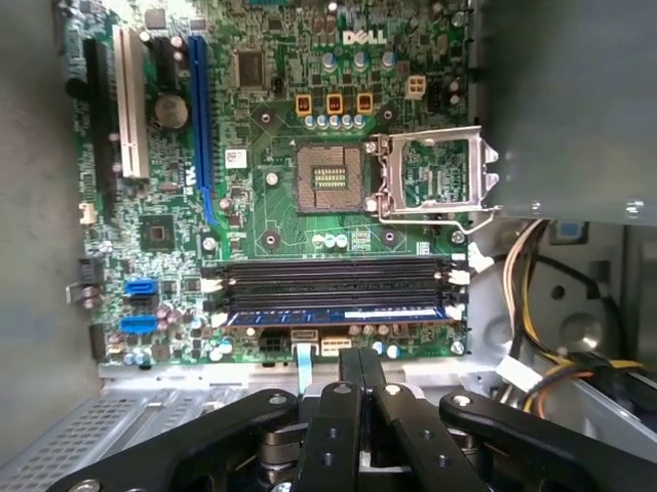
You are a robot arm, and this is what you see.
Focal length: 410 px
Please tell me the depth of the green motherboard as seen from the camera. Give it in millimeters. 256
How wide is the open processor socket, so I know how far to open the claw? Give it in millimeters. 39
Quick one: depth of the open processor socket? Give it in millimeters. 252
depth of the ram
Give it in millimeters. 240
What's the spatial distance between the ram at (339, 317) and the open processor socket at (333, 179)? Give it in millimeters. 84
